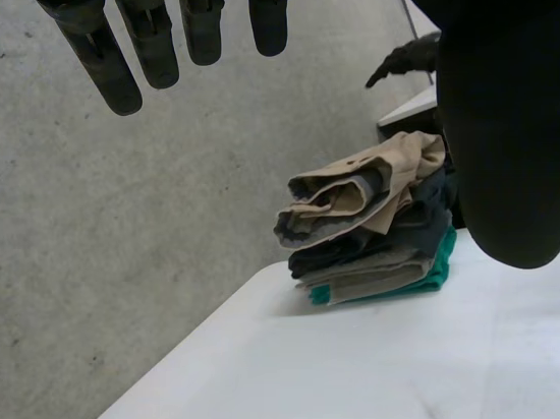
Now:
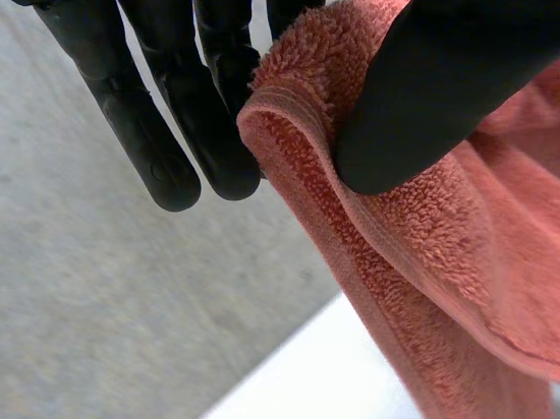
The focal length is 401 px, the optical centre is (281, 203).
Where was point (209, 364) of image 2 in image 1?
out of view
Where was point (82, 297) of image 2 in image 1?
out of view
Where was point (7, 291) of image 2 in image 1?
out of view
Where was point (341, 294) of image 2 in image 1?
[139, 382]
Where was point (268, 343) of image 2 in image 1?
out of view
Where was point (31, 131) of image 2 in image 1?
out of view
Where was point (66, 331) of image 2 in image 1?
out of view
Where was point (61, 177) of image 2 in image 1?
out of view
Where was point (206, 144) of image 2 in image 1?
moved
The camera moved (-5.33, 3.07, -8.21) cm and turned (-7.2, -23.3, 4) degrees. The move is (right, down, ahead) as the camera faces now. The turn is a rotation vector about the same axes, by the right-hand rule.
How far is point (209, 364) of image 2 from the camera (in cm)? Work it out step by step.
In image 1: out of view, so can't triangulate
Depth ≈ 68.3 cm
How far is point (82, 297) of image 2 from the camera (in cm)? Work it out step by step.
In image 1: out of view, so can't triangulate
Depth ≈ 61.4 cm
